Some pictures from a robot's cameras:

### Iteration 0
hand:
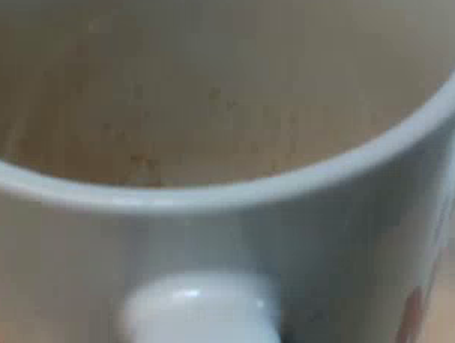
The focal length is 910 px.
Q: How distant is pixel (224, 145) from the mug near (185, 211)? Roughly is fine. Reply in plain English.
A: The Euclidean distance from the mug near (185, 211) to pixel (224, 145) measures 8 cm.
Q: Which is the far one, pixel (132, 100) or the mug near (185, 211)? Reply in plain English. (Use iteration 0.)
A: Checking pixel (132, 100) against the mug near (185, 211), the farther from the camera turns out to be pixel (132, 100).

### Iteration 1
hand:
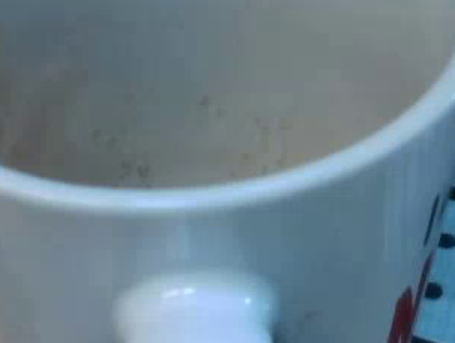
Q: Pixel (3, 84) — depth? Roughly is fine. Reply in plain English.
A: The depth of pixel (3, 84) is 15 cm.

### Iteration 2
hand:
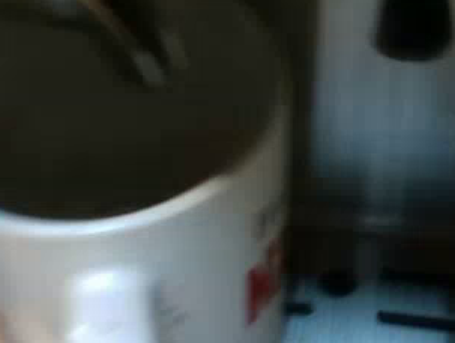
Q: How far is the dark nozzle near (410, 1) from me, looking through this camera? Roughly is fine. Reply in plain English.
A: In camera coordinates, the dark nozzle near (410, 1) has a depth of 15 cm.

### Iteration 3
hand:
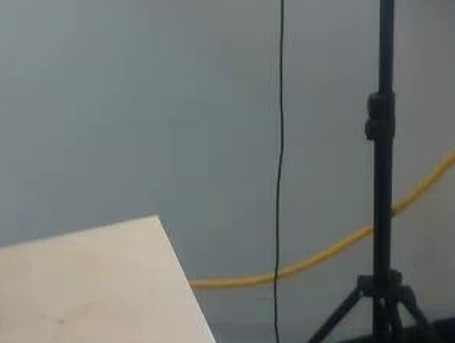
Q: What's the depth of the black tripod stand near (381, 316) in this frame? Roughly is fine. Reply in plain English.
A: From the viewpoint of this photo, the black tripod stand near (381, 316) is 133 cm away.
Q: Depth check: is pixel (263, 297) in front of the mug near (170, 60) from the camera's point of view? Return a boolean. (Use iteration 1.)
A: true
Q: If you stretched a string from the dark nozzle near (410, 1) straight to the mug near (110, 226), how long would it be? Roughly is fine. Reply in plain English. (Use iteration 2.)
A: The actual distance between the dark nozzle near (410, 1) and the mug near (110, 226) is close to 6 cm.
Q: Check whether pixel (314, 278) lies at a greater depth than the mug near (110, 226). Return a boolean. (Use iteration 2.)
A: true
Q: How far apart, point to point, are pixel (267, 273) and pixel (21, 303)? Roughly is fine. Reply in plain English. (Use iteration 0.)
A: The Euclidean distance from pixel (267, 273) to pixel (21, 303) measures 3 cm.
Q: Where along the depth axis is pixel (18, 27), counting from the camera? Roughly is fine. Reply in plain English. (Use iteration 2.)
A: Pixel (18, 27) lies at roughly 19 cm from the camera.
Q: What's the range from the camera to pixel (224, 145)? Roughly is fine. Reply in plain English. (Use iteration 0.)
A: Relative to the camera, pixel (224, 145) sits at a depth of 18 cm.
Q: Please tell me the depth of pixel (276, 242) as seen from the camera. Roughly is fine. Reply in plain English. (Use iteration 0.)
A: The camera sees pixel (276, 242) at a depth of 11 cm.
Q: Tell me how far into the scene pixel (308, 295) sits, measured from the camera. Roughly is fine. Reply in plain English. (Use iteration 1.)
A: Along the camera's viewing axis, pixel (308, 295) is 11 cm out.
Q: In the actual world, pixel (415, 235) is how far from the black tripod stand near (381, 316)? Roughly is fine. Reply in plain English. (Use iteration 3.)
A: The real-world distance between pixel (415, 235) and the black tripod stand near (381, 316) is approximately 33 cm.
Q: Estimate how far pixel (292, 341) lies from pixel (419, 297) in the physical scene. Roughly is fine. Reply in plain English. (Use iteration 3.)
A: distance from pixel (419, 297) to pixel (292, 341) is roughly 26 cm
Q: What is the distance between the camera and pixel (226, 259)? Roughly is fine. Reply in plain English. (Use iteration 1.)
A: The camera is separated from pixel (226, 259) by 10 cm.
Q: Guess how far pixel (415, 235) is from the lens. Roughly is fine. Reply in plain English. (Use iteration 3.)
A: Looking through the camera, pixel (415, 235) is about 163 cm away.
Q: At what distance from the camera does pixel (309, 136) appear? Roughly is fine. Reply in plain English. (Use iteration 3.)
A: The camera sees pixel (309, 136) at a depth of 144 cm.
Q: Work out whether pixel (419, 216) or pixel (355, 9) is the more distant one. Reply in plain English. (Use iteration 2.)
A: In terms of distance to the camera, between pixel (419, 216) and pixel (355, 9) the larger belongs to pixel (419, 216).
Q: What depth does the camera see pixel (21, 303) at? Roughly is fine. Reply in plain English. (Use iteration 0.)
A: From where the picture was taken, pixel (21, 303) is about 12 cm away.
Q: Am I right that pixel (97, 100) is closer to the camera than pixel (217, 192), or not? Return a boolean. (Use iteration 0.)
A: false
